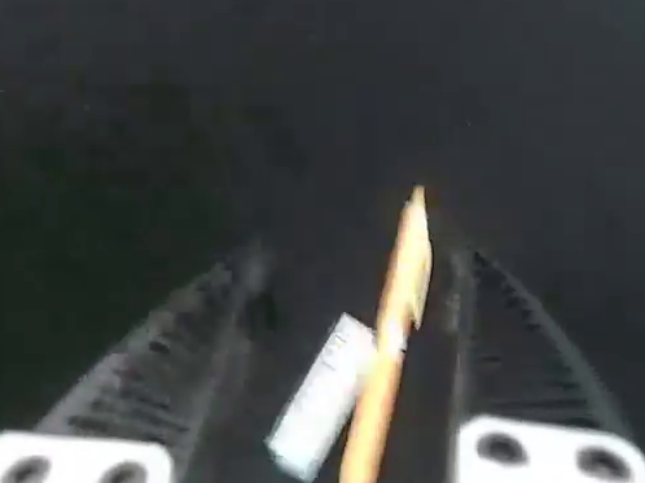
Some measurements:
Prompt: the white label broader than 1 cm
Response: Yes.

Prompt: Give the true size of the white label along its longest axis. Use cm. Just the number.
Response: 6.6

Prompt: Please compute the straight-line distance between the yellow pen at (403, 273) and the white label at (323, 394). Use cm. Just the number.
Response: 6.4

Prompt: How far is the yellow pen from where the picture was taken (cm)? Just the number.
Response: 27.0

